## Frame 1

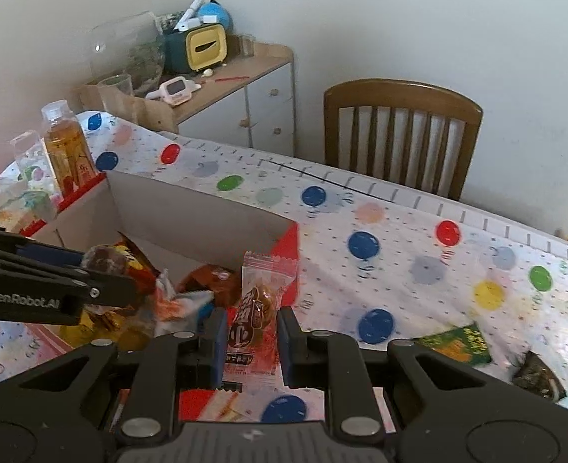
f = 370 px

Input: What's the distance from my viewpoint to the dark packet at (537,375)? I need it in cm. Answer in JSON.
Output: {"value_cm": 28.9}
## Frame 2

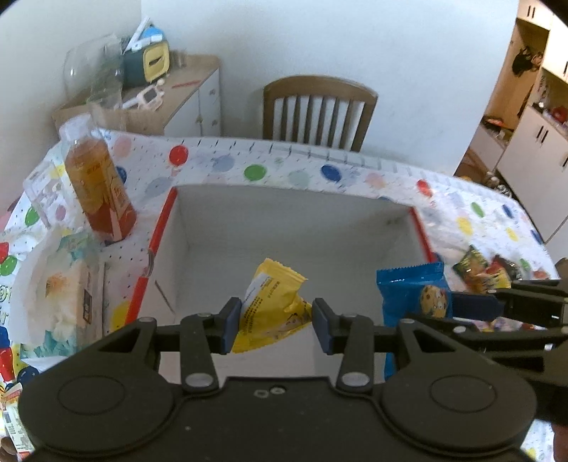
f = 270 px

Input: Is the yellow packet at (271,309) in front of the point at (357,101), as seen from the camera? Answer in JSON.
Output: {"value": true}
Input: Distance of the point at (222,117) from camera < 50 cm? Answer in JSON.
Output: {"value": false}
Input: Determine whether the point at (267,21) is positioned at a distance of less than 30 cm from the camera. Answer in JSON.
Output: {"value": false}
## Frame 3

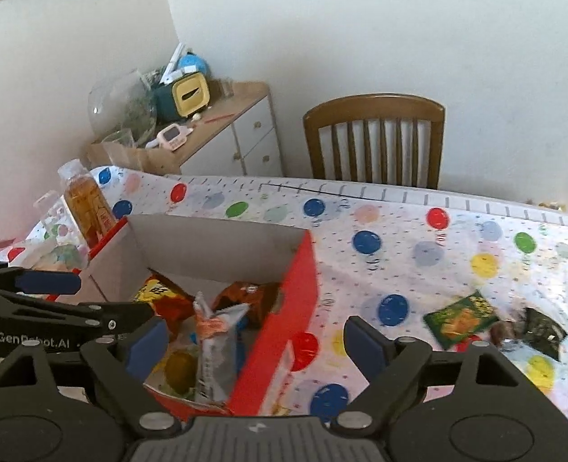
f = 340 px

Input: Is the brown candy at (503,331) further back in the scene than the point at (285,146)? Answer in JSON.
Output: {"value": false}
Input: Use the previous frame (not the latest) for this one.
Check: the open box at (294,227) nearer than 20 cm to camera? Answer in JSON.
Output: {"value": false}
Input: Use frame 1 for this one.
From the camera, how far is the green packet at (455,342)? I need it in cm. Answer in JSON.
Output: {"value_cm": 35.1}
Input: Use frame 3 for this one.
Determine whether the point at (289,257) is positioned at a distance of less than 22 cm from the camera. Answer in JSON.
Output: {"value": false}
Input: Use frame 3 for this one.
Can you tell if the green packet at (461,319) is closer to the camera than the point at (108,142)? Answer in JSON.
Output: {"value": true}
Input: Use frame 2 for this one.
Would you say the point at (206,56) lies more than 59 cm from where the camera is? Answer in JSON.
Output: {"value": true}
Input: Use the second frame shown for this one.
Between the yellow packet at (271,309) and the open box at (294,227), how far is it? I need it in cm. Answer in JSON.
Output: {"value_cm": 19.1}
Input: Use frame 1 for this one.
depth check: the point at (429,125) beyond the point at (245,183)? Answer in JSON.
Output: {"value": true}
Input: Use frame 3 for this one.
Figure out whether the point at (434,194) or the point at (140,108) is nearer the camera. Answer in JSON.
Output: {"value": "point at (434,194)"}
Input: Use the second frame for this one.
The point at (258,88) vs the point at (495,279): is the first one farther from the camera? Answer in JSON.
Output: {"value": true}
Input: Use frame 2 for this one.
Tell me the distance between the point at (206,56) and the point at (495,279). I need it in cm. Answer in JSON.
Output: {"value_cm": 116.3}
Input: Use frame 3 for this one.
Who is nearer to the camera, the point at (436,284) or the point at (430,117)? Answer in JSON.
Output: {"value": "point at (436,284)"}
